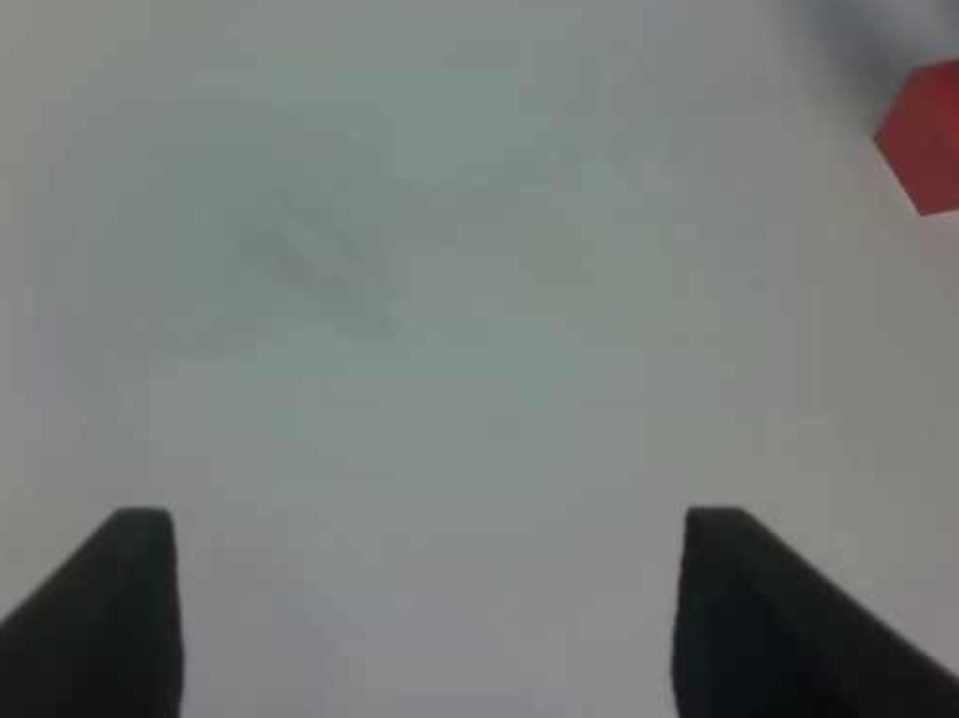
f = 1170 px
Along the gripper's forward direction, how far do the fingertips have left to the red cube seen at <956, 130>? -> Approx. 29.3 centimetres.
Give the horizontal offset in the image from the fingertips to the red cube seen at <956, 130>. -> Roughly 19.0 centimetres to the right.
